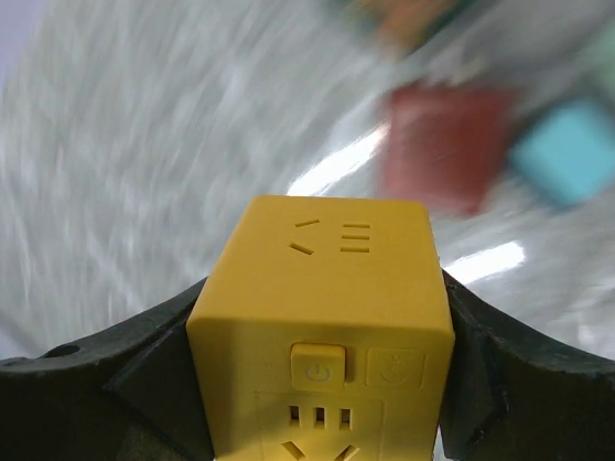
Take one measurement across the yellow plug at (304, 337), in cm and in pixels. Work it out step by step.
Actual span: about 5.7 cm
Edges: (187, 331), (452, 345)
Apparent span = sqrt((452 - 187)^2 + (345 - 331)^2) = 265 px
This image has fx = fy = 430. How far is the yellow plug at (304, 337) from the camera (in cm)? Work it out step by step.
Distance from the camera = focal length * actual span / apparent span = 430 * 5.7 / 265 = 9.2 cm
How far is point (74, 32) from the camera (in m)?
0.356
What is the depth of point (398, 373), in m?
0.094
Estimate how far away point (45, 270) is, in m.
0.521
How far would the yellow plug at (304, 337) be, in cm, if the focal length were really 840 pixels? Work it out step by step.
Distance from the camera = focal length * actual span / apparent span = 840 * 5.7 / 265 = 18.1 cm
